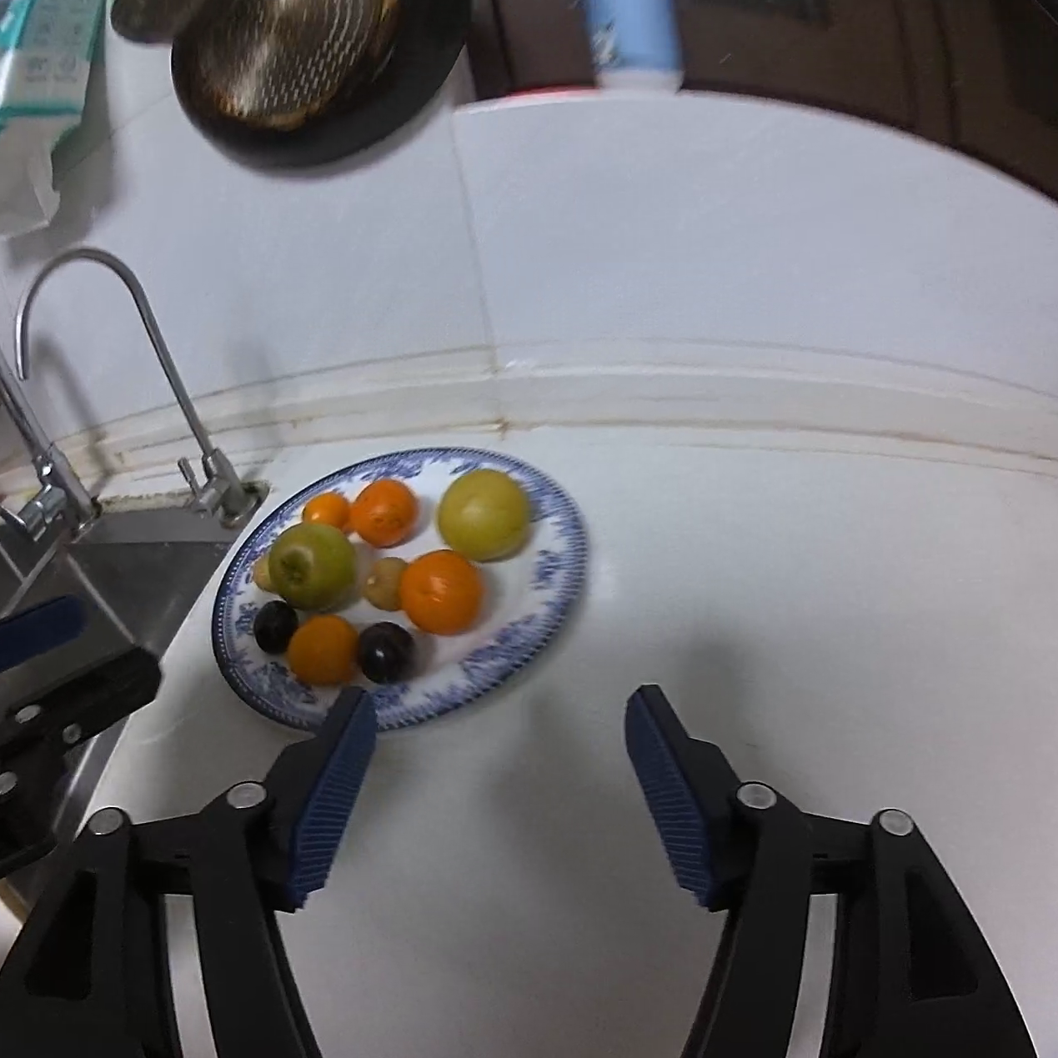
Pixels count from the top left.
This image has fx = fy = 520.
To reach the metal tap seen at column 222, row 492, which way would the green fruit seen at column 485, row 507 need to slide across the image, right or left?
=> left
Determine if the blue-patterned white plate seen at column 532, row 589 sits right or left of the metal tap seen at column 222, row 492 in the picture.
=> right
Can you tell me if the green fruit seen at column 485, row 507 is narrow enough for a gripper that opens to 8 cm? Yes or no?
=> yes
